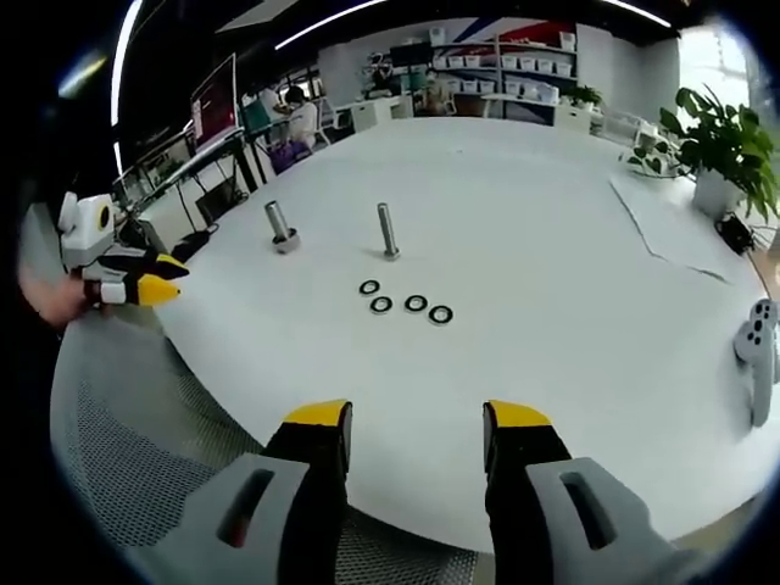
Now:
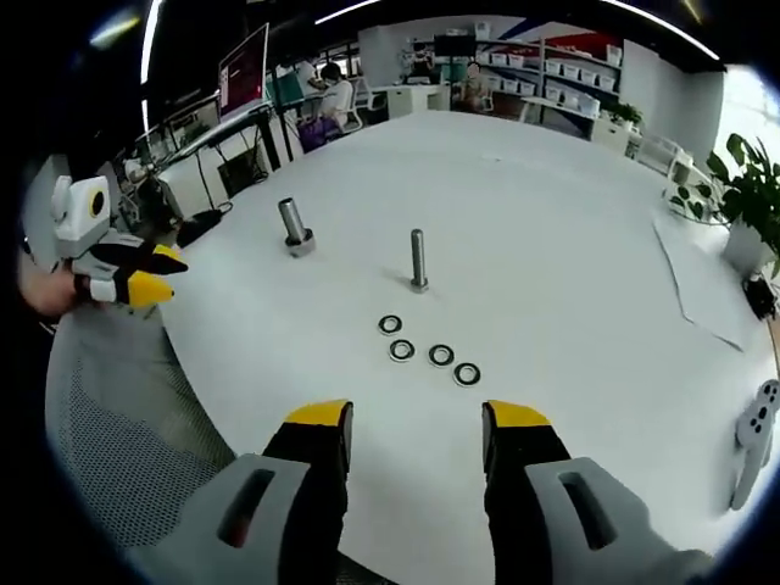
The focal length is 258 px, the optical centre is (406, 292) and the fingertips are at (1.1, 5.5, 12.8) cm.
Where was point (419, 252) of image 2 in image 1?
[387, 223]
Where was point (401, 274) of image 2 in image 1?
[375, 249]
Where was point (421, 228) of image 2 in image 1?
[386, 202]
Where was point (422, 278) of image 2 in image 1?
[393, 247]
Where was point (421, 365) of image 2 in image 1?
[398, 313]
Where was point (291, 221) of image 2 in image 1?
[277, 221]
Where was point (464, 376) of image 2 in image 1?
[438, 316]
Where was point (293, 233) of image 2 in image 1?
[279, 232]
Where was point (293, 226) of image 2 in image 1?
[278, 225]
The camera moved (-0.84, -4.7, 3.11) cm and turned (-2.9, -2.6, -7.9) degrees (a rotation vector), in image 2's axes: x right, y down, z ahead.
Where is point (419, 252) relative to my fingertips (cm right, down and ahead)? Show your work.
Match in image 1: (387, 223)
Lens distortion: small
With the camera's turn undone = (387, 223) rotated by (2.9, 2.6, 7.9) degrees = (409, 208)
Shift in y = 208 - 252 = -44 px
Pixels from centre = 208 - 292 = -84 px
Depth = (focal length · move down - pixels from centre · move ahead) / shift = (258 · (-4.7) - (-84) · 3.11) / (-44) = (-1212.6 - (-261.24)) / (-44) = -951.36 / (-44) = 21.6 cm
Right of the camera = (x - centre x) · depth / focal length = (419 - 406) · 21.6 / 258 = 1.1 cm
Down from the camera = (y - centre y) · depth / focal length = (252 - 292) · 21.6 / 258 = -3.3 cm
From the fingertips = (right, down, depth) - fingertips = (1.1, -3.3, 21.6) - (1.1, 5.5, 12.8) = (0.0, -8.8, 8.8) cm
Between the fingers? no
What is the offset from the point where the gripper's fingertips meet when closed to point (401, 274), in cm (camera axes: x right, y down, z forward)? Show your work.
Match in image 1: (375, 249)
Lens distortion: small
With the camera's turn undone = (375, 249) rotated by (2.9, 2.6, 7.9) degrees = (394, 233)
Shift in y = 233 - 274 = -41 px
Pixels from centre = 233 - 292 = -59 px
Depth = (focal length · move down - pixels from centre · move ahead) / shift = (258 · (-4.7) - (-59) · 3.11) / (-41) = (-1212.6 - (-183.49)) / (-41) = -1029.11 / (-41) = 25.1 cm
Right of the camera = (x - centre x) · depth / focal length = (401 - 406) · 25.1 / 258 = -0.5 cm
Down from the camera = (y - centre y) · depth / focal length = (274 - 292) · 25.1 / 258 = -1.8 cm
From the fingertips = (right, down, depth) - fingertips = (-0.5, -1.8, 25.1) - (1.1, 5.5, 12.8) = (-1.6, -7.3, 12.3) cm
Between the fingers? no
